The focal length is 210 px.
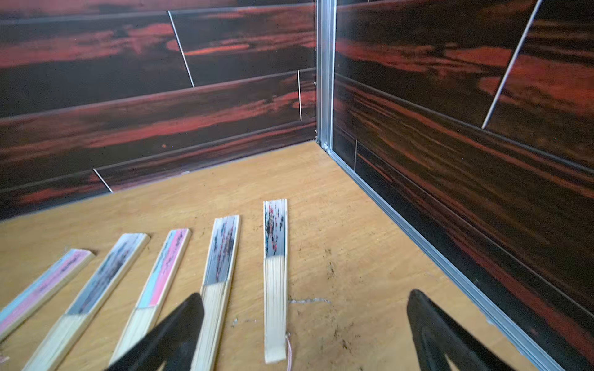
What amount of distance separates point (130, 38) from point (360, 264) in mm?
494

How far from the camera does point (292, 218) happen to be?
0.343 meters

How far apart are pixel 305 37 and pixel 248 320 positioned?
491 millimetres

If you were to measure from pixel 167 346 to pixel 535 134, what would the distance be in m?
0.300

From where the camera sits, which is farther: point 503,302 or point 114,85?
point 114,85

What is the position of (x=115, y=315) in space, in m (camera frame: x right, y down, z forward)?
(-0.212, 0.141, 0.245)

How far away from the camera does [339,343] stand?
0.680ft

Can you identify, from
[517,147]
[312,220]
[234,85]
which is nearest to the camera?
[517,147]

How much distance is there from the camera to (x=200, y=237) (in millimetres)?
326

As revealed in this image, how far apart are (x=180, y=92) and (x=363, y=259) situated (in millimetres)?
439

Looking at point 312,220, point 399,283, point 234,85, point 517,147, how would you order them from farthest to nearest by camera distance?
point 234,85, point 312,220, point 399,283, point 517,147

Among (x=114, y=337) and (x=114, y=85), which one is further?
(x=114, y=85)

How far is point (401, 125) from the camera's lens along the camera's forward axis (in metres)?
0.329

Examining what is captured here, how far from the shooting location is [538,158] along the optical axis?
18.8 cm

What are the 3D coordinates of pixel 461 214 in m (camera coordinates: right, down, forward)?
(0.216, 0.036, 0.273)

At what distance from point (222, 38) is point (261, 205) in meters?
0.303

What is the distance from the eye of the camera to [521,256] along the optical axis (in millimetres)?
222

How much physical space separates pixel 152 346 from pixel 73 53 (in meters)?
0.482

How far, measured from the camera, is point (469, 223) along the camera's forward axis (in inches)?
10.47

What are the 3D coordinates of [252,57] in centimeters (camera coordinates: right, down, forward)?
(-9.1, -24.7, 43.0)

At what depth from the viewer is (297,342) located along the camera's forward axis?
0.690 feet

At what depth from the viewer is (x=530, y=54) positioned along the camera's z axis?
17.8 cm

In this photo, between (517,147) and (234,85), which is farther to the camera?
(234,85)
